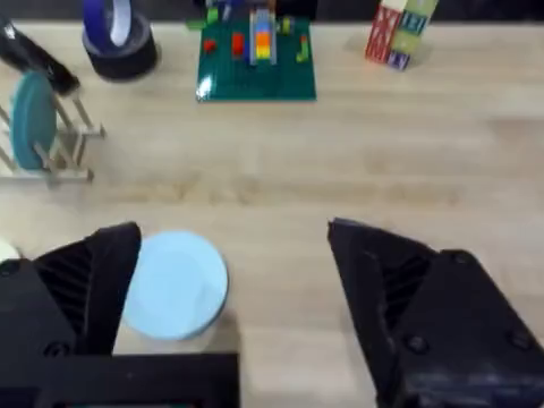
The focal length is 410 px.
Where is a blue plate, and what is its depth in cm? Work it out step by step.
Position in the image: (34, 125)
Opposite edges: (33, 71), (33, 169)
Apparent span = 169 − 71 = 98 px
Actual span ≈ 10.2 cm
Depth = focal length × actual span / apparent span = 410 × 10.2 / 98 = 42.7 cm
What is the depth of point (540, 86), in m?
0.55
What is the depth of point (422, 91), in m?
0.55
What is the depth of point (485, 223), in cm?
45.2
